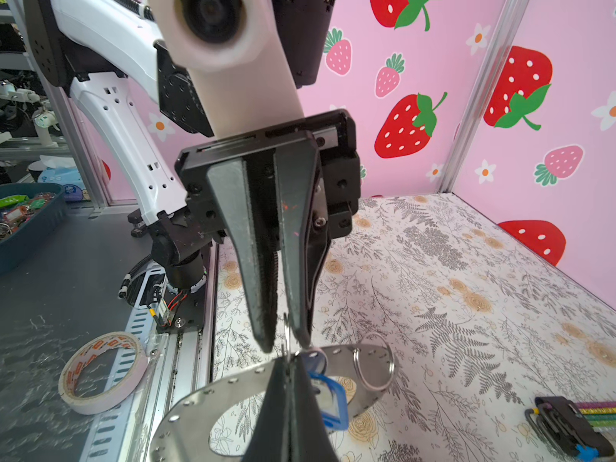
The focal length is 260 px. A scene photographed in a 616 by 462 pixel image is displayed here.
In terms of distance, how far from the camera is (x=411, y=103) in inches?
28.49

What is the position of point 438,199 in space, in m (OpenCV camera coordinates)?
(0.390, -0.091, 0.808)

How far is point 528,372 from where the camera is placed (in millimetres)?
402

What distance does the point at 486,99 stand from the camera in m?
0.741

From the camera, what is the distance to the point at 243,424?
1.029 ft

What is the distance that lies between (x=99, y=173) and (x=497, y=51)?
3.420 feet

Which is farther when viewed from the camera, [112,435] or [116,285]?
[116,285]

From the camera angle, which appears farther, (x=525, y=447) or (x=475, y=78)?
(x=475, y=78)

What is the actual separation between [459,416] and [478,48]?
2.575 feet

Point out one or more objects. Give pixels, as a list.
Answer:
- blue key tag (331, 399)
- keyring hoop (375, 365)

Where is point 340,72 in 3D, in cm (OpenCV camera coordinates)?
(7.8, -36.5, 63.6)

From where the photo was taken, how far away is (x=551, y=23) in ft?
1.950

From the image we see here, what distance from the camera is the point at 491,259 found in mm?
601

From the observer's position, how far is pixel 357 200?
0.524 feet

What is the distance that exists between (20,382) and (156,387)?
17.5 cm

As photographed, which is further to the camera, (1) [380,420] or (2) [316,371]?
(1) [380,420]

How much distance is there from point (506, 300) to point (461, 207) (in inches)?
13.19

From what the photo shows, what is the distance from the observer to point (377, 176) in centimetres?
81.9
